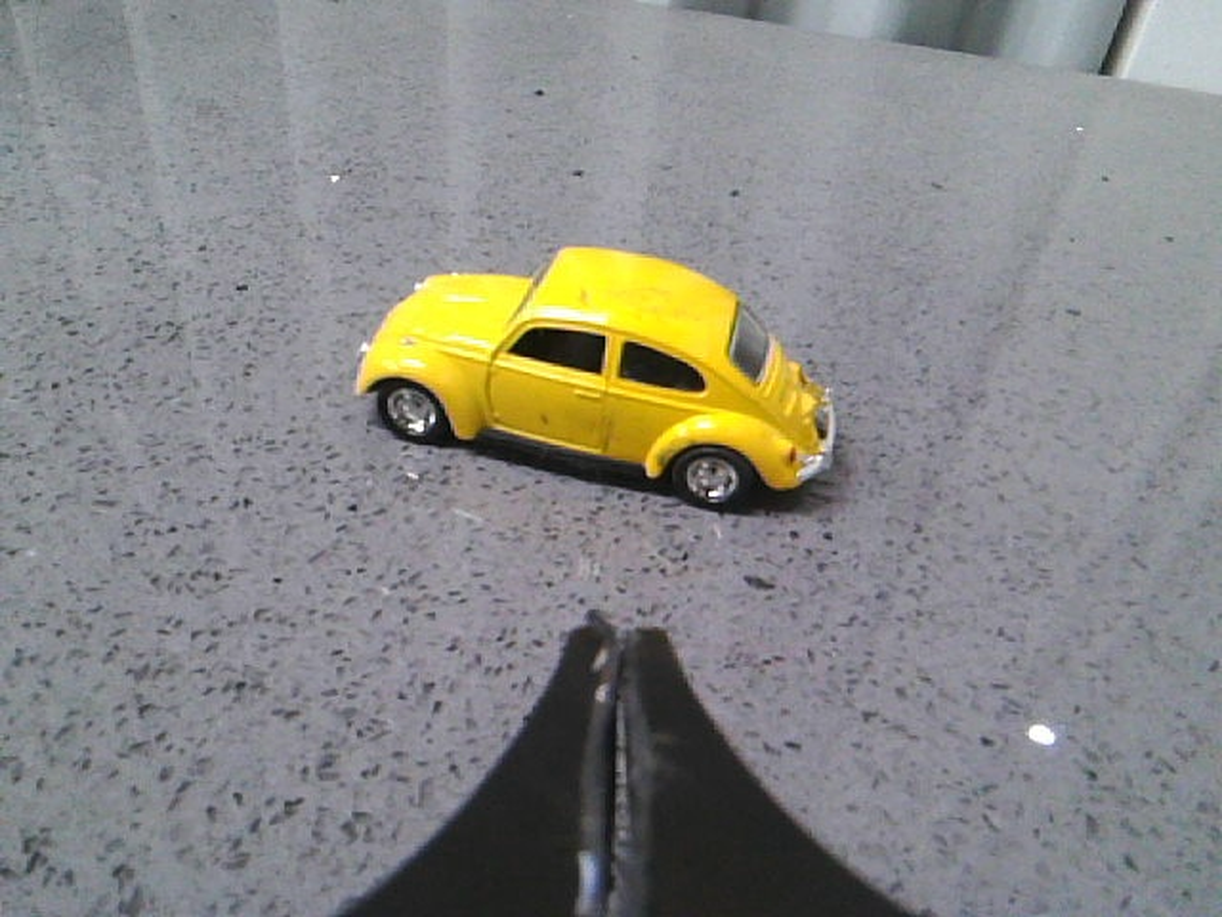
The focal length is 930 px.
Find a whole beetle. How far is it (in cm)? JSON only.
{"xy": [602, 375], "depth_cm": 19.9}
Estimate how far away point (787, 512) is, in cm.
21.1
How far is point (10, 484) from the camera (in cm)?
19.1
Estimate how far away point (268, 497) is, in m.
0.197
